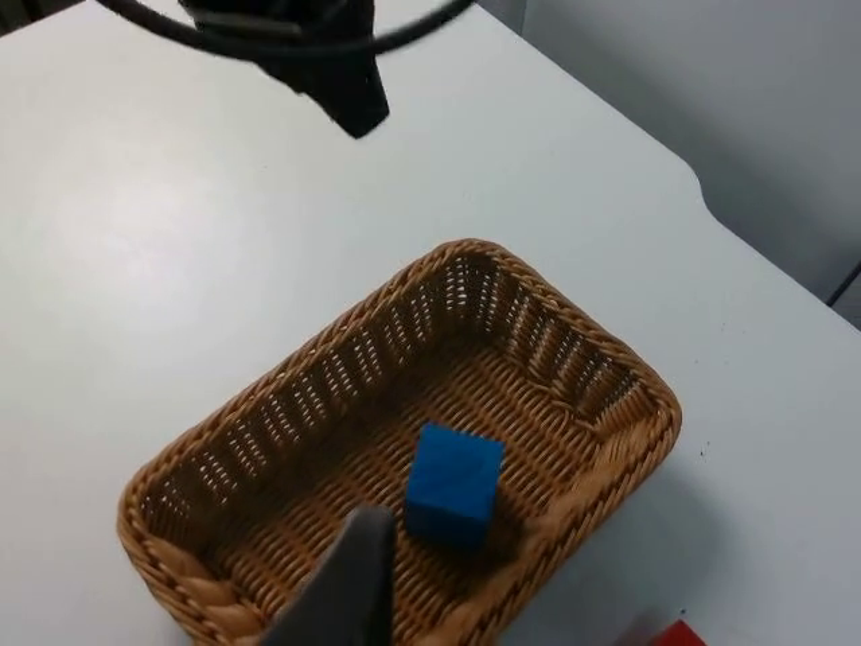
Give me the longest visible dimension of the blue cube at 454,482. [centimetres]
7.0cm
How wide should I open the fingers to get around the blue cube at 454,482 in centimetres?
4.9cm
